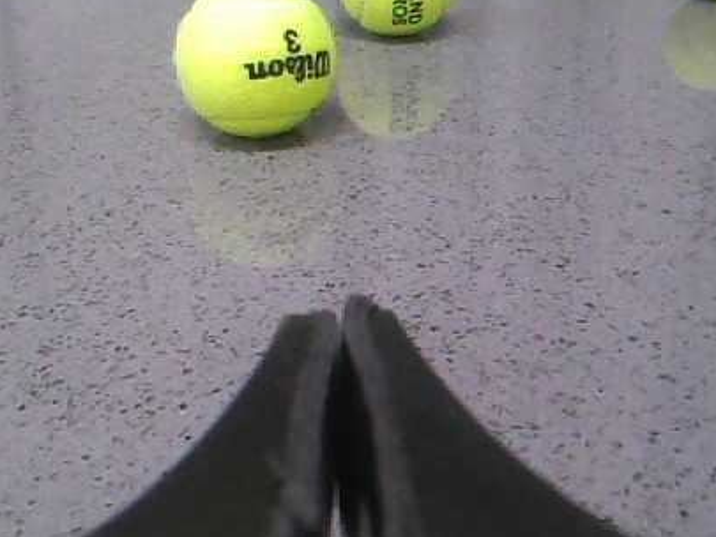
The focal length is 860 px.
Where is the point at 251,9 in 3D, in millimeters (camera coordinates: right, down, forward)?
(-42, -103, 336)

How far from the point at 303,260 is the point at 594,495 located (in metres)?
0.123

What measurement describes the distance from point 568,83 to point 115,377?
0.285 metres

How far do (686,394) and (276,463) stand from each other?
0.179 meters

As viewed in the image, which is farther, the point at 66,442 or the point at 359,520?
the point at 66,442

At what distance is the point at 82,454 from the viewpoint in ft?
0.708

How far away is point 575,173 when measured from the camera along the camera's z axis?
0.344m

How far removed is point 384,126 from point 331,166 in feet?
0.157

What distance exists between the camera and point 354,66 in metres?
0.459

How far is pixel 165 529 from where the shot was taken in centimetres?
7.1

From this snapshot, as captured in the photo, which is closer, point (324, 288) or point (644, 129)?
point (324, 288)

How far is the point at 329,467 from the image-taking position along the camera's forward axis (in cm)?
10.1

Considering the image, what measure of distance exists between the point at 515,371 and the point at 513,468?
0.536 feet

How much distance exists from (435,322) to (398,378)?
16.3cm

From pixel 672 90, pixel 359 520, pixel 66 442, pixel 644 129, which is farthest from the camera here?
pixel 672 90

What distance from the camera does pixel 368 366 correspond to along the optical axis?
0.336 feet

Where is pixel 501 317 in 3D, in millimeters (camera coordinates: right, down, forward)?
(43, 14, 263)

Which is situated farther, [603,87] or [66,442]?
[603,87]

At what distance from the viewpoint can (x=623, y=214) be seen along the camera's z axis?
1.037 feet

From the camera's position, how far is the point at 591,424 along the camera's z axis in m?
0.225

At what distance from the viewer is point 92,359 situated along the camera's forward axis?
0.246 metres

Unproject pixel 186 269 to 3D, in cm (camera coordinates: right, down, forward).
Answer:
(-5.6, 0.0, 28.6)

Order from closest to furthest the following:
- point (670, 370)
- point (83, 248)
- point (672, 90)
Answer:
point (670, 370), point (83, 248), point (672, 90)
